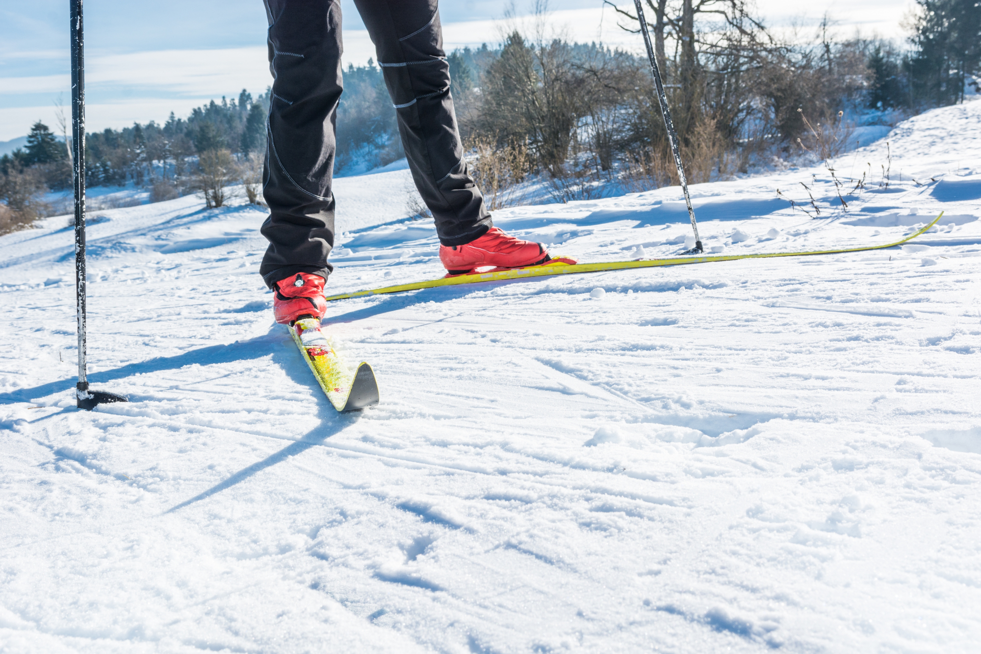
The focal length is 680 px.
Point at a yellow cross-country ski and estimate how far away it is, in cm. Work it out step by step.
Location: (605, 265)
Opposite edges: (330, 300), (939, 216)
Apparent span = √((939 - 330)² + (300 - 216)²) = 615 px
True span ≈ 149.8 cm
Depth = focal length · true span / apparent span = 680 · 149.8 / 615 = 165.6 cm
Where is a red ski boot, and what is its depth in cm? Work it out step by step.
Location: (492, 253)
Opposite edges: (439, 257), (547, 250)
Apparent span = √((547 - 439)² + (257 - 250)²) = 108 px
True span ≈ 27.0 cm
Depth = focal length · true span / apparent span = 680 · 27.0 / 108 = 170.0 cm
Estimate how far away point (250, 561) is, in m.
0.713
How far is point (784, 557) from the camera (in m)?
0.654
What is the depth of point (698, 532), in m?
0.687
